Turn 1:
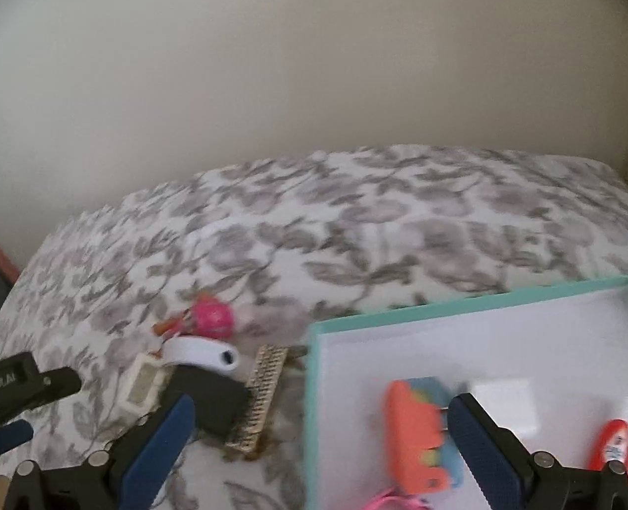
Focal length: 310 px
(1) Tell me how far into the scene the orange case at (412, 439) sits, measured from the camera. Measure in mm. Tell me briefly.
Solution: The orange case at (412, 439) sits 136 mm from the camera.
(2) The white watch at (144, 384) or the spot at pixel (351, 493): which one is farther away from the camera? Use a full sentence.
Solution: Given the white watch at (144, 384) and the spot at pixel (351, 493), the farther one from the lens is the white watch at (144, 384).
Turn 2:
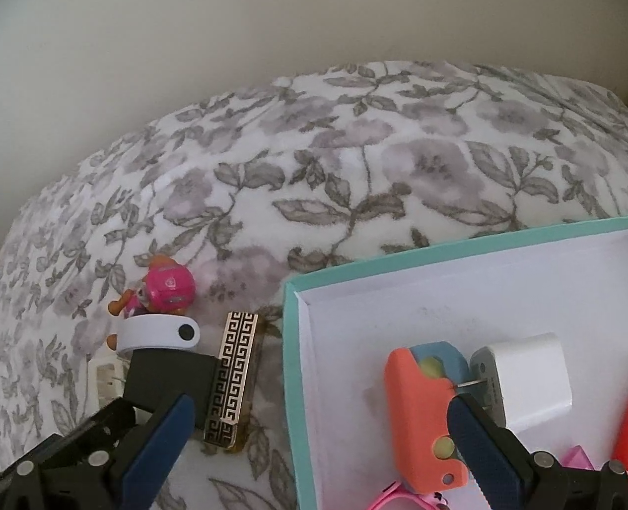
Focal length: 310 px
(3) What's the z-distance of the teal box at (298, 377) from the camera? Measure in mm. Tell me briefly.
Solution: The teal box at (298, 377) sits 135 mm from the camera.
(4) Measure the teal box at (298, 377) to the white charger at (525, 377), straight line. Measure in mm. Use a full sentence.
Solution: Measured point to point, the teal box at (298, 377) and the white charger at (525, 377) are 105 mm apart.
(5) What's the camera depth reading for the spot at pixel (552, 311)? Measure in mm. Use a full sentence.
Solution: From the viewpoint of this photo, the spot at pixel (552, 311) is 135 mm away.
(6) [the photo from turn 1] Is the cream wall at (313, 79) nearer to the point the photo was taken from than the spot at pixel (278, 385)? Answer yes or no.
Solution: no
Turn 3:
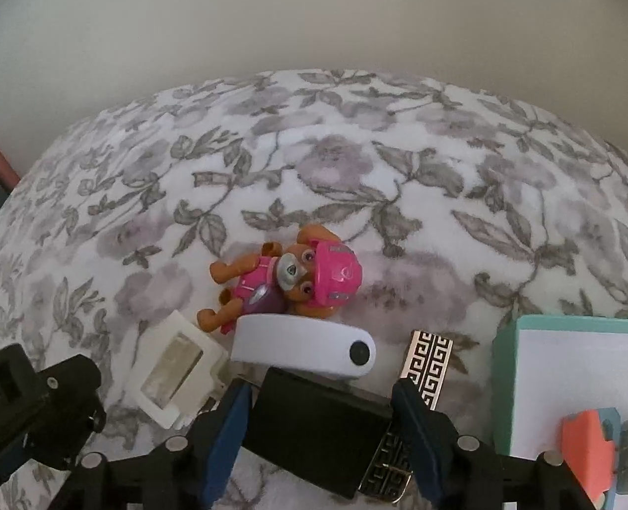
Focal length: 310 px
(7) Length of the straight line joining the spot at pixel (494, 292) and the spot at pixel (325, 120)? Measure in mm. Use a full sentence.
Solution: The spot at pixel (325, 120) lies at a distance from the spot at pixel (494, 292) of about 204 mm.
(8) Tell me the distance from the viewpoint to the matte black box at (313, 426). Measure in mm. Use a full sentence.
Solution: The range from the camera to the matte black box at (313, 426) is 95 mm.
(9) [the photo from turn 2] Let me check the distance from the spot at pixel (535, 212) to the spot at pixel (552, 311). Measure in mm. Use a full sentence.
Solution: The distance separating the spot at pixel (535, 212) and the spot at pixel (552, 311) is roughly 75 mm.
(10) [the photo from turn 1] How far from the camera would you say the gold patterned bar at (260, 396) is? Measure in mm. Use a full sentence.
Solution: From where the picture was taken, the gold patterned bar at (260, 396) is about 185 mm away.
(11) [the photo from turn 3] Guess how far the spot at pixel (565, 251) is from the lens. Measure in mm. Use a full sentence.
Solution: The spot at pixel (565, 251) has a depth from the camera of 156 mm.
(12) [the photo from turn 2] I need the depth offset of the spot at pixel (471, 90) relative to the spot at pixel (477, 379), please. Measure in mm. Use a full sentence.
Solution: Behind the spot at pixel (477, 379), at a greater camera distance, sits the spot at pixel (471, 90), by 138 mm.
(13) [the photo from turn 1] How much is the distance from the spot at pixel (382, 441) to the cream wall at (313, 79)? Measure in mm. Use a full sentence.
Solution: The segment joining the spot at pixel (382, 441) and the cream wall at (313, 79) has a length of 447 mm.
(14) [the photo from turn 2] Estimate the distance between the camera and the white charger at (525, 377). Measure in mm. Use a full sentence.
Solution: The scene depth at the white charger at (525, 377) is 99 mm.
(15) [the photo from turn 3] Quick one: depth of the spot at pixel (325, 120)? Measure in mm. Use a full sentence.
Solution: The spot at pixel (325, 120) appears at a camera distance of 263 mm.
